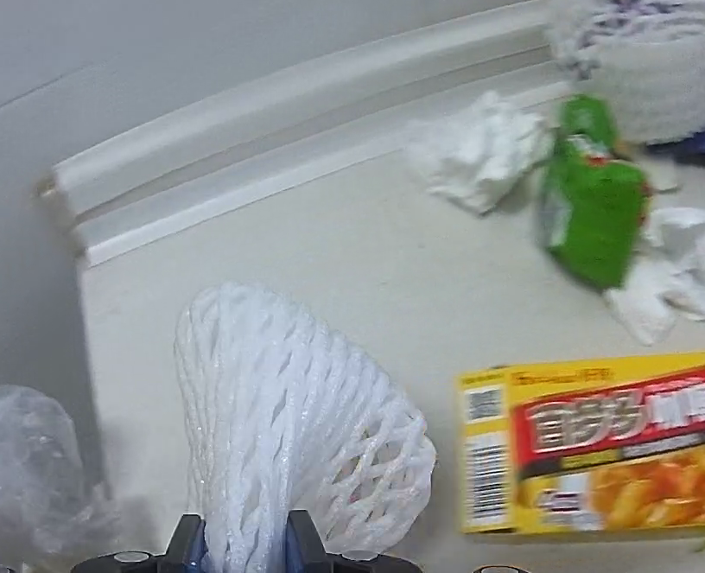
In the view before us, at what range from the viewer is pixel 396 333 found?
0.324m

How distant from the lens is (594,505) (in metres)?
0.228

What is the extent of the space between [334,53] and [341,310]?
0.159 m

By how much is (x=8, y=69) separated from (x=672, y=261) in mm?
376

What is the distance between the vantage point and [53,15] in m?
0.292

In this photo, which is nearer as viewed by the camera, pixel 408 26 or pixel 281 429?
pixel 281 429

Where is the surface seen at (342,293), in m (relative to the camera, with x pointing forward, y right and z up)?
(0.345, -0.005, -0.004)

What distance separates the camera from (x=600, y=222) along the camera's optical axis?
0.935 feet

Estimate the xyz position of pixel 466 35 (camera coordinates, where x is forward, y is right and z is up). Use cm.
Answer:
(40.1, 7.9, 16.5)

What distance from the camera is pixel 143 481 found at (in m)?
0.282

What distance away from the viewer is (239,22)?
34.0 cm

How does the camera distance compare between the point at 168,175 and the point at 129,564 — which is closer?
the point at 129,564

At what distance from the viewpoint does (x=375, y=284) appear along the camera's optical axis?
1.138ft

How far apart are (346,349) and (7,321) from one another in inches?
13.28

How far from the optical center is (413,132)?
0.423 m

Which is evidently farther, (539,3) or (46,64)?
(539,3)

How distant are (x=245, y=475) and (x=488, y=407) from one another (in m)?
0.150

